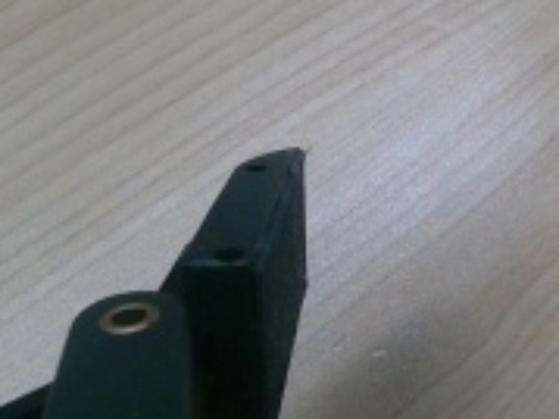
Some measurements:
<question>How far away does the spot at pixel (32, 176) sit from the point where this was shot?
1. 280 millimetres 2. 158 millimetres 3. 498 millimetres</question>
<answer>2.</answer>
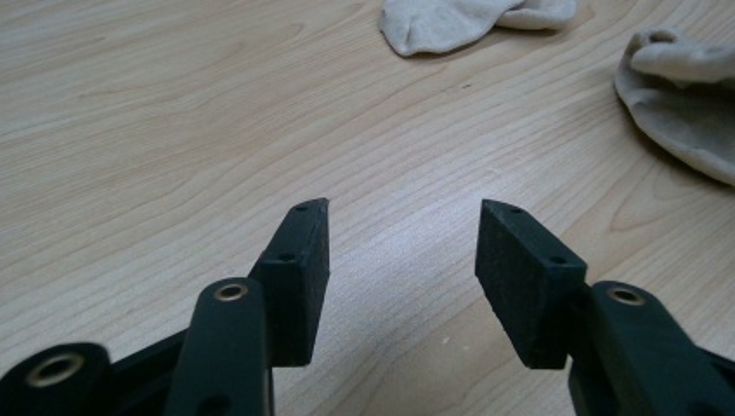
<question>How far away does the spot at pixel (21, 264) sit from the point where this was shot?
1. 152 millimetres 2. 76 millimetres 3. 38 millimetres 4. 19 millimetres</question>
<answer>1.</answer>
